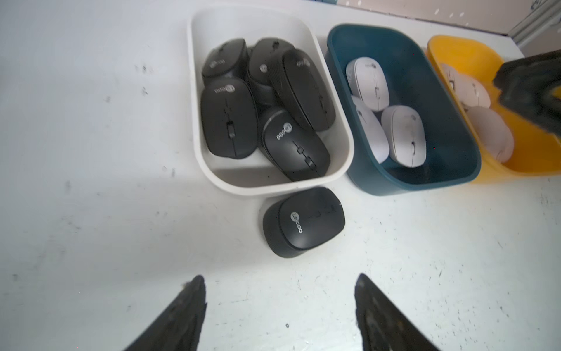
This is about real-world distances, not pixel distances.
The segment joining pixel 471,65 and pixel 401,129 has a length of 24.8 centimeters.
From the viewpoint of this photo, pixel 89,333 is 16.6 centimeters away.
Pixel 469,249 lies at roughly 27.1 centimeters from the camera.
